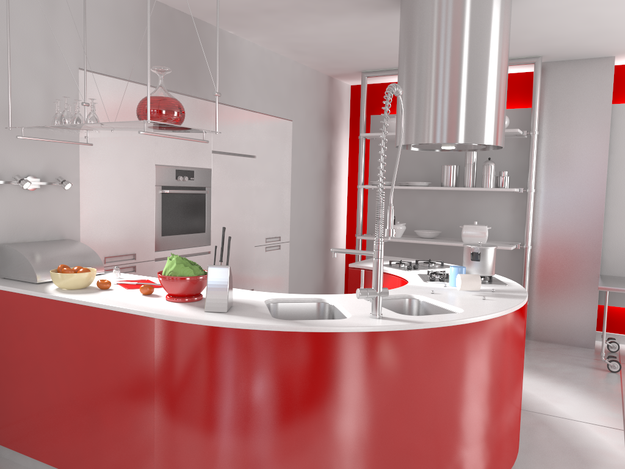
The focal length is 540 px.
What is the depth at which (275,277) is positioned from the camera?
512 cm

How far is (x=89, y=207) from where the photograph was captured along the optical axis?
323cm

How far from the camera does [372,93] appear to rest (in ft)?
20.3

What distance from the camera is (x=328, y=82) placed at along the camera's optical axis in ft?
19.0

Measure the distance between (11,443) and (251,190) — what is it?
2661 mm

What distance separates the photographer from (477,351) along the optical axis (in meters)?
2.20

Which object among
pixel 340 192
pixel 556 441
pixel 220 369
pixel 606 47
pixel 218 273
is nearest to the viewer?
pixel 220 369

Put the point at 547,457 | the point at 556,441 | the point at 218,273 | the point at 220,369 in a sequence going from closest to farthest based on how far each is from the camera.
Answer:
the point at 220,369
the point at 218,273
the point at 547,457
the point at 556,441

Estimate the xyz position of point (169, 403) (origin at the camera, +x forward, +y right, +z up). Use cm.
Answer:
(209, -55, -65)

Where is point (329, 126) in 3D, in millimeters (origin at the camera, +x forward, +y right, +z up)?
(5890, 183, 1172)

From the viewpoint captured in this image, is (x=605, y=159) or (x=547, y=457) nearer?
(x=547, y=457)

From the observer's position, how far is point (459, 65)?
117 inches

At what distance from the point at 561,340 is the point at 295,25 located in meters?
3.67

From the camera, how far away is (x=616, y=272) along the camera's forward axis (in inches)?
191

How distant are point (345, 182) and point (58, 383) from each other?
4413mm

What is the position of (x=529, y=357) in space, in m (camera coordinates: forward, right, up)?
(4.61, 1.85, -1.05)

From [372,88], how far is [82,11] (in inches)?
145

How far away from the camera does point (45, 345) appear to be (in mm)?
2431

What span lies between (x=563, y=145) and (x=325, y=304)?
3.51m

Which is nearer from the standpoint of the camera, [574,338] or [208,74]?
[208,74]

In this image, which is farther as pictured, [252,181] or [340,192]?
[340,192]

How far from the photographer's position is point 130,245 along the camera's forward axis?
11.6 ft

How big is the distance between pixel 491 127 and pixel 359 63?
2.49 m
